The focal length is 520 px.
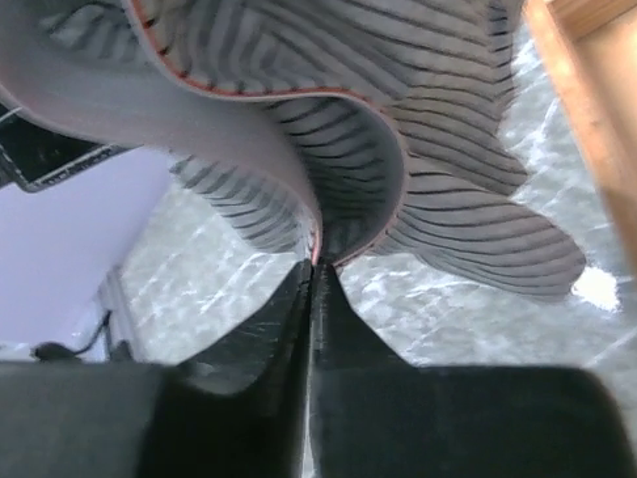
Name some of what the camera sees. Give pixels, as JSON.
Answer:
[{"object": "underwear", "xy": [336, 29]}]

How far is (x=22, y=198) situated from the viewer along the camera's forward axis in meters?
0.788

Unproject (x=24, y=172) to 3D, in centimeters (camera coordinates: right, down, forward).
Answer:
(-9.8, -2.2, 17.2)

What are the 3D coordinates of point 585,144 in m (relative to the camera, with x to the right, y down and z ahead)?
(0.148, -0.052, 0.278)

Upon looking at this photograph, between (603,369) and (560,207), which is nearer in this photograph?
(603,369)

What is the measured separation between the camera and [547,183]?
345 millimetres

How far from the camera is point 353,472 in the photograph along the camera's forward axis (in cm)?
3.1

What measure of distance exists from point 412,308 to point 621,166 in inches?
7.16

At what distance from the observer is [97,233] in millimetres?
863

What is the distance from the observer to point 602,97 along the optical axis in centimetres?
32.8

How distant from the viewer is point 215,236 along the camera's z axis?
673mm

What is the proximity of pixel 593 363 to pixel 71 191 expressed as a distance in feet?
2.525

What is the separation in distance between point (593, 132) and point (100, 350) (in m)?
0.748

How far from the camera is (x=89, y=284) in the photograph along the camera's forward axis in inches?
35.42

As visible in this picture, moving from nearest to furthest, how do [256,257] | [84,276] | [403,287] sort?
[403,287] < [256,257] < [84,276]

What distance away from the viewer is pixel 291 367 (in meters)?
0.077

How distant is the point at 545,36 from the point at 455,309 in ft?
0.634

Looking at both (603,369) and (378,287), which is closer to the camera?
(603,369)
